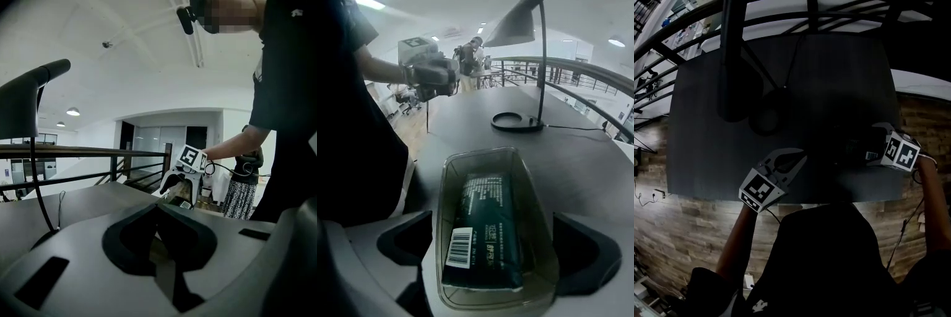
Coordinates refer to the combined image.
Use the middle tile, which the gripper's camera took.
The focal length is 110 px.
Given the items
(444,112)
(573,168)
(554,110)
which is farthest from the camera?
(444,112)

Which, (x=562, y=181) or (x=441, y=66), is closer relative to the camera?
(x=441, y=66)

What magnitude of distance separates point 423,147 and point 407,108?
13.094 ft

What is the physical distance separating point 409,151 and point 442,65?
1.99 meters

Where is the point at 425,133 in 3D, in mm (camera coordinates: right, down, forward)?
(-1018, -513, 2152)

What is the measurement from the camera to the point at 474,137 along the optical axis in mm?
402

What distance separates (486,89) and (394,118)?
3.83 metres

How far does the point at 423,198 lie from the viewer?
264 mm

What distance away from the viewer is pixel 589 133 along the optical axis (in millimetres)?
318

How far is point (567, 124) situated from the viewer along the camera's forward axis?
37.6 centimetres

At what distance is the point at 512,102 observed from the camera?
0.60 meters

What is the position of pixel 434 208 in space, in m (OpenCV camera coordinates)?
(-0.100, 0.116, 0.242)

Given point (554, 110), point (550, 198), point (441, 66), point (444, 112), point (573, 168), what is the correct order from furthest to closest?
point (444, 112) → point (554, 110) → point (573, 168) → point (550, 198) → point (441, 66)

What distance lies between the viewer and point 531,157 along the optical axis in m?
0.29

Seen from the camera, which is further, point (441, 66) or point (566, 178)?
point (566, 178)

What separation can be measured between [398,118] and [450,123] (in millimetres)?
3856

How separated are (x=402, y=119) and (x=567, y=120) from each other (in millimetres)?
3956

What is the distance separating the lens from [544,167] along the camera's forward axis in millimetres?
264

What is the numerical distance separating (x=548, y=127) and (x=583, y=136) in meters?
0.15

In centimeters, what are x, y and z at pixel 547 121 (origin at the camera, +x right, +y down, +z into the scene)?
(31.3, -16.7, 40.8)

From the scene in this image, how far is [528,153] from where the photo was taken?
1.003ft

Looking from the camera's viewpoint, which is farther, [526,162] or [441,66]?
[526,162]

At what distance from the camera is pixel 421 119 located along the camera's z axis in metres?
2.71
